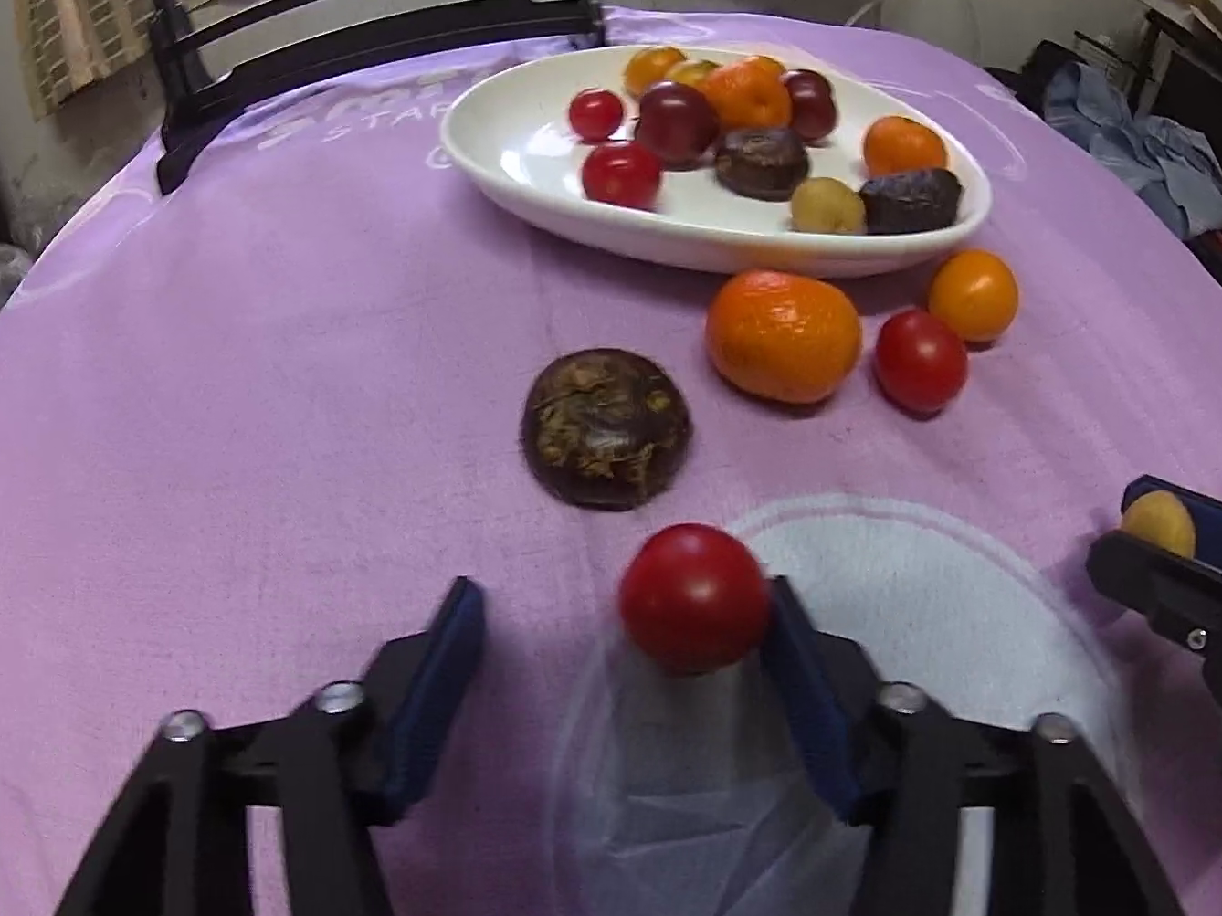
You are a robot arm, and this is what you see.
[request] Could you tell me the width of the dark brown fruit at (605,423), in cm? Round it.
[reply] 4 cm
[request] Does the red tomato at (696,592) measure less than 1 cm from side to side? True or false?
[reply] false
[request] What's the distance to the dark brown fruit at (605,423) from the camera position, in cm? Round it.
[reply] Estimated at 13 cm.
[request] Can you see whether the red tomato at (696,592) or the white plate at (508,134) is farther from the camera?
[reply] The white plate is further away.
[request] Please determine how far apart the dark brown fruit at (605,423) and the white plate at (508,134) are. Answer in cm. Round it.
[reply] Looks like 19 cm.
